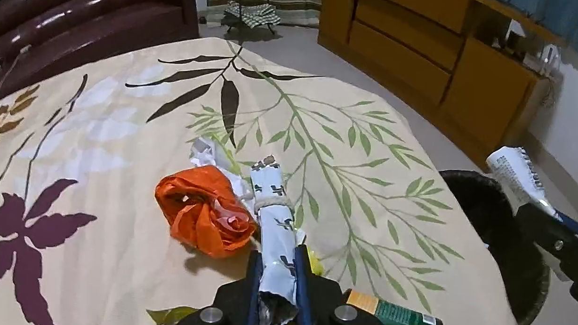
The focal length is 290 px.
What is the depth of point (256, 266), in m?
0.102
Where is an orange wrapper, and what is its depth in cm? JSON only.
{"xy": [198, 203], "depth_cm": 13.7}
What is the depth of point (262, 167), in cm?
17.1
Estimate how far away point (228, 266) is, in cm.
15.3
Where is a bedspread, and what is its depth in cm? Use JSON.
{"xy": [36, 245], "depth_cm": 14.5}
